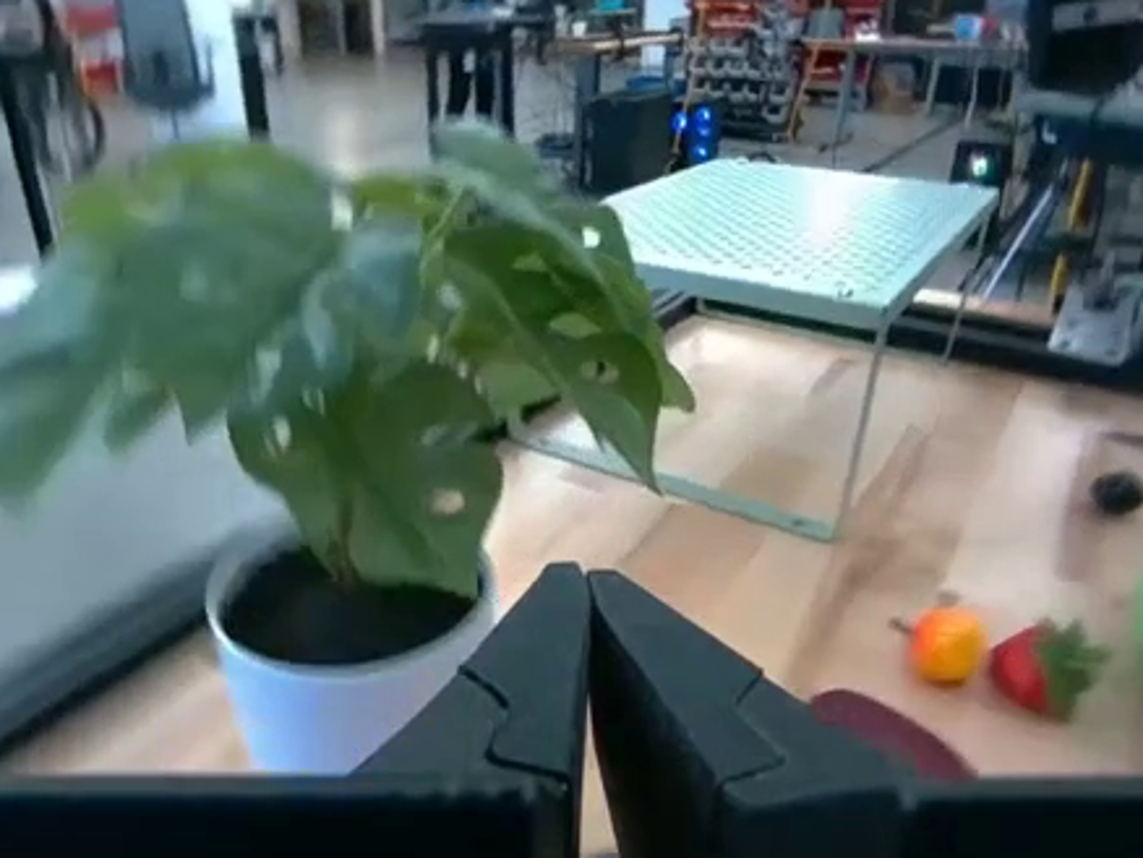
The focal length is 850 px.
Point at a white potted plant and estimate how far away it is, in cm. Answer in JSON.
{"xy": [345, 316], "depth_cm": 18.8}
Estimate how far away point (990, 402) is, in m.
0.455
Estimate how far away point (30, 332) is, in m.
0.203
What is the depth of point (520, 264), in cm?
21.3
